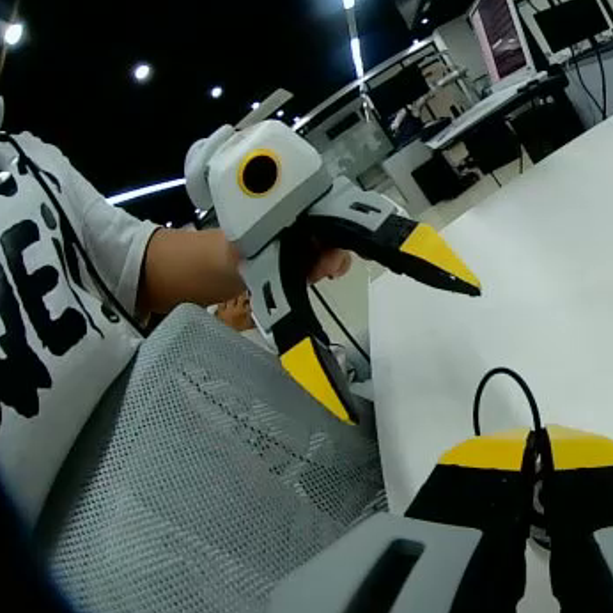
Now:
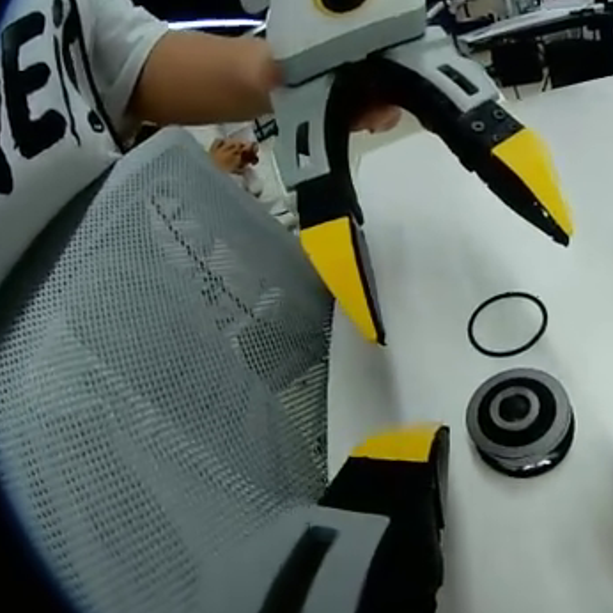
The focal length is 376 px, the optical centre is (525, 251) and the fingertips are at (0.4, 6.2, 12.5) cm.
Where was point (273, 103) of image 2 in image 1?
[242, 274]
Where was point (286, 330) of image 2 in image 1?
[343, 468]
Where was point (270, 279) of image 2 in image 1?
[313, 423]
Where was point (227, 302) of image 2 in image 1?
[277, 450]
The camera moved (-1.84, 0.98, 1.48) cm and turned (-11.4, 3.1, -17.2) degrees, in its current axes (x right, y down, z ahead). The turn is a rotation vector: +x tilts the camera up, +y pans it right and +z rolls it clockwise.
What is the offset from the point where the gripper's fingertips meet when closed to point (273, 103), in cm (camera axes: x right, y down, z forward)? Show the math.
Match in image 1: (242, 274)
Lens distortion: too large to triangulate
Estimated depth: about 13.8 cm
Right of the camera: about -11.9 cm
Down from the camera: about -7.0 cm
Offset = (right, down, depth) - fingertips = (-11.9, -7.0, 13.8) - (0.4, 6.2, 12.5) = (-12.3, -13.2, 1.3) cm
Is that point where the fingertips would close? no
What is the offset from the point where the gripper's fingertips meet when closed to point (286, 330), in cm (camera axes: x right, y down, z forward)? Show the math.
Match in image 1: (343, 468)
Lens distortion: too large to triangulate
Estimated depth: about 20.1 cm
Right of the camera: about -15.3 cm
Down from the camera: about 5.1 cm
Offset = (right, down, depth) - fingertips = (-15.3, 5.1, 20.1) - (0.4, 6.2, 12.5) = (-15.7, -1.1, 7.6) cm
Is that point where the fingertips would close? no
